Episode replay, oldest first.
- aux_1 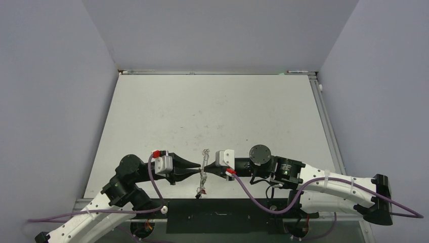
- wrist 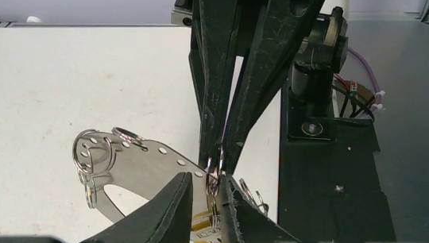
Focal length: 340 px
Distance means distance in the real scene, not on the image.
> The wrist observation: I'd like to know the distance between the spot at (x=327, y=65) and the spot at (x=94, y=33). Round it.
approx. 54 cm
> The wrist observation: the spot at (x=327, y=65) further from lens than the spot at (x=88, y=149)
yes
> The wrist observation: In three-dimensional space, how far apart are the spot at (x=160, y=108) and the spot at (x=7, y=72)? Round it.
approx. 36 cm
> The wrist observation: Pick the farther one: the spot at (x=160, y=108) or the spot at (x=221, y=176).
the spot at (x=160, y=108)
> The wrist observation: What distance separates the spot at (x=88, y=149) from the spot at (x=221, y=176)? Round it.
approx. 7 cm
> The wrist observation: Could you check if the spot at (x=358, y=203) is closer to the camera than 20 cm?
no
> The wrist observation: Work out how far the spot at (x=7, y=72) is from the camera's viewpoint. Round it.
approx. 70 cm
